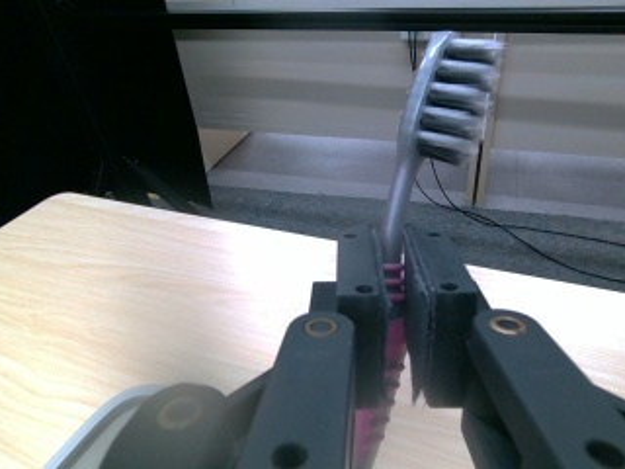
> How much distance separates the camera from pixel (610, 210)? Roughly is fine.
1.4 meters
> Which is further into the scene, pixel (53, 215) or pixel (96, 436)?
pixel (53, 215)
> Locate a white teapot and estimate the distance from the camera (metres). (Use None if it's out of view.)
None
